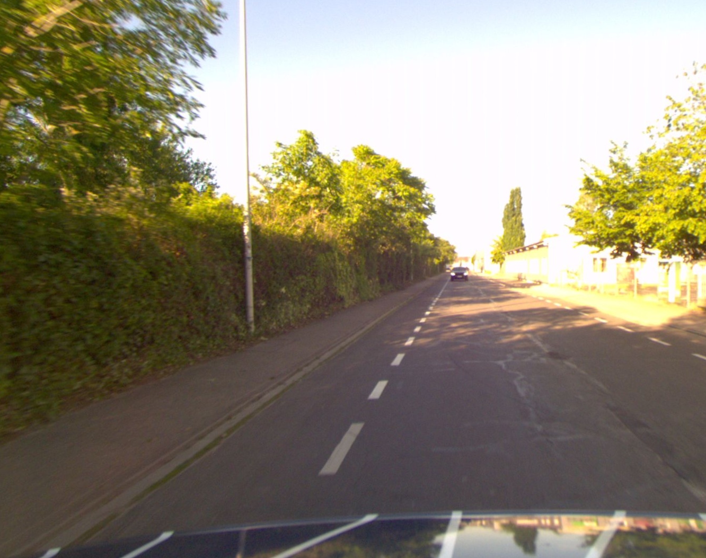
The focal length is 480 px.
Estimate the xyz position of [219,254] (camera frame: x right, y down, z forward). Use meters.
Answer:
(-2.34, -0.45, 9.72)

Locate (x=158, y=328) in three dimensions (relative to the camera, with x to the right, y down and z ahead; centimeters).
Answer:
(-268, 71, 779)

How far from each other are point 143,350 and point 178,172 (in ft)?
154

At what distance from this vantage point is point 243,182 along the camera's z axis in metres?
10.3

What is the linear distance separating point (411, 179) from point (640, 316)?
17597 millimetres

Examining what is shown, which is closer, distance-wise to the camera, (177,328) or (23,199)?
(23,199)

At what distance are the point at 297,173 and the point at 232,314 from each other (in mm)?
5157

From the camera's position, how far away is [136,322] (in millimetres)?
7215

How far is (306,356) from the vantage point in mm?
9536

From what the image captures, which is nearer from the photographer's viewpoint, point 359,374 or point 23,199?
point 23,199

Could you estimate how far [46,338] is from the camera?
5.90 m

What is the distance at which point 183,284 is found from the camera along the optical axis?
842cm

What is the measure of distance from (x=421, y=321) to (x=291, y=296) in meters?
3.92

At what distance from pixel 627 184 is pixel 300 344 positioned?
15.7 meters

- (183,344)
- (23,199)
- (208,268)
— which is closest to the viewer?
(23,199)

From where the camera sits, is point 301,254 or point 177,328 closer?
point 177,328

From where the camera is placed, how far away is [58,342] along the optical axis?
606 cm

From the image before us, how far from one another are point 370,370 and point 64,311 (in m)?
4.04

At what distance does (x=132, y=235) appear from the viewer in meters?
8.07

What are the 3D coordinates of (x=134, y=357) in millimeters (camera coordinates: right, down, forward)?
(-2833, 1068, 7400)

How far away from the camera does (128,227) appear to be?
7.57 metres

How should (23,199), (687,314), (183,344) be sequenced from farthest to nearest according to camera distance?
(687,314) > (183,344) > (23,199)

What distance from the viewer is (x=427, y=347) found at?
32.2 feet
